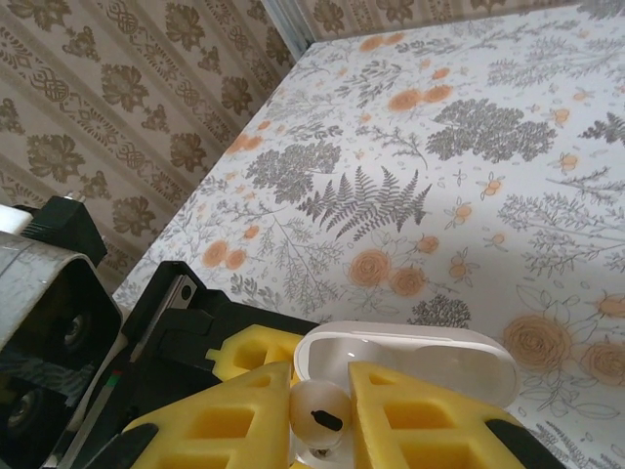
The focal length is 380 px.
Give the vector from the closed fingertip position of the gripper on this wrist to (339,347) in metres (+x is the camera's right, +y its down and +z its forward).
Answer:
(0.006, -0.004, 0.015)

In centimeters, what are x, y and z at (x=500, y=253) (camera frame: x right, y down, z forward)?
(14.9, 1.6, 30.5)

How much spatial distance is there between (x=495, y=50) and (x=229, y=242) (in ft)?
1.308

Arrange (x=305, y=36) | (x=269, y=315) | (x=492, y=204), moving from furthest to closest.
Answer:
1. (x=305, y=36)
2. (x=492, y=204)
3. (x=269, y=315)

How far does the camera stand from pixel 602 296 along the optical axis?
25.4 centimetres

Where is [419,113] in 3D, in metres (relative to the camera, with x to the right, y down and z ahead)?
(0.123, -0.142, 0.449)

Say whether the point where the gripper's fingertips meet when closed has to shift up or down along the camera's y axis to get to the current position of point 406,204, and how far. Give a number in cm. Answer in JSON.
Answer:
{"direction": "up", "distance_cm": 6.5}

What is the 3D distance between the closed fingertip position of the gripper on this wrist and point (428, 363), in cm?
3.0

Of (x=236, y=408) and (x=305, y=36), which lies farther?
(x=305, y=36)

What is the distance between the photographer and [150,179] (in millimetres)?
623

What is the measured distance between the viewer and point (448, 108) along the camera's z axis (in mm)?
430

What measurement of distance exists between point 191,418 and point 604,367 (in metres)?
0.265

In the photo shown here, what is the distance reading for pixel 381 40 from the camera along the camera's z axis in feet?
1.943

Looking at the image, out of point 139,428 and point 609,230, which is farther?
point 609,230

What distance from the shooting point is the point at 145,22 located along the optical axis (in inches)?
22.21

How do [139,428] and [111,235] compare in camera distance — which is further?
[111,235]

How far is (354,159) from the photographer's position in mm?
458

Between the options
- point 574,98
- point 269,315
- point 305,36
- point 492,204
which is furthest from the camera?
point 305,36

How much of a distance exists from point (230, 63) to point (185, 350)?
659mm

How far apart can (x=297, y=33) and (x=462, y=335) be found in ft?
2.518

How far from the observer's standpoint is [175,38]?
0.600 m

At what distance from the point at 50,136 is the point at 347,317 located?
47.4 centimetres

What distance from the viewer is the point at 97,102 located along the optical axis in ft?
1.784

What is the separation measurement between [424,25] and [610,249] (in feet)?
1.553

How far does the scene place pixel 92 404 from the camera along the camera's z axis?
0.396ft

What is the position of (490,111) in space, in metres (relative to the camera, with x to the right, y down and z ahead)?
(0.184, -0.128, 0.397)

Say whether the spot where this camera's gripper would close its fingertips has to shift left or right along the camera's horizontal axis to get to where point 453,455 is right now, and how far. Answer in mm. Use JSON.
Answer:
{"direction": "right", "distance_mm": 20}
